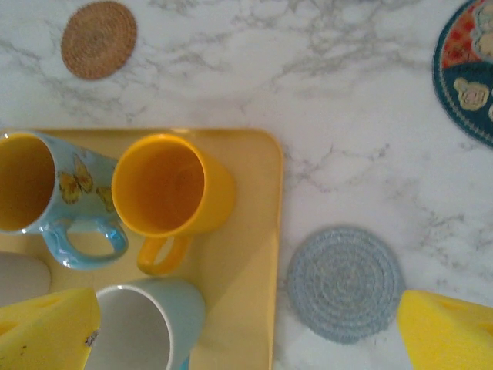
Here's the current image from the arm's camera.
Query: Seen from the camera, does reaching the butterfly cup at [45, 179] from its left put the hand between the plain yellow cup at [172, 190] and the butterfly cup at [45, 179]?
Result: no
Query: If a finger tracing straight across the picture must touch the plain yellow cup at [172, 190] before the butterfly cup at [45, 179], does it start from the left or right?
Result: right
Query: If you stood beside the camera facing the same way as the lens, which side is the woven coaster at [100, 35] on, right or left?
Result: left
